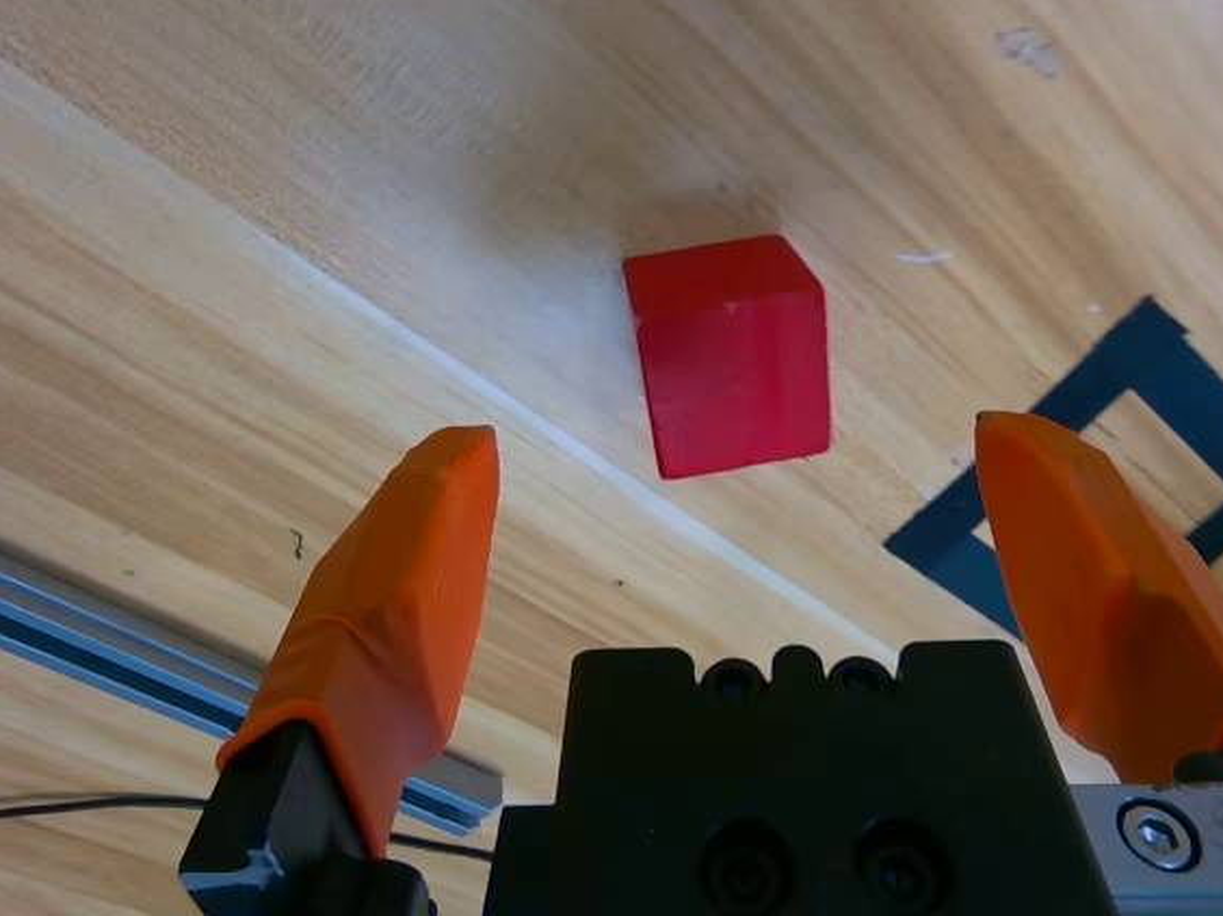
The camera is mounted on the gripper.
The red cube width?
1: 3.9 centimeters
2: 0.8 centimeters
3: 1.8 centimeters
1: 3.9 centimeters
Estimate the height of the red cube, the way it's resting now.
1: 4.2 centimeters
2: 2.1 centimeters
1: 4.2 centimeters
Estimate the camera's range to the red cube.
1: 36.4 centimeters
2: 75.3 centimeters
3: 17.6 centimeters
3: 17.6 centimeters
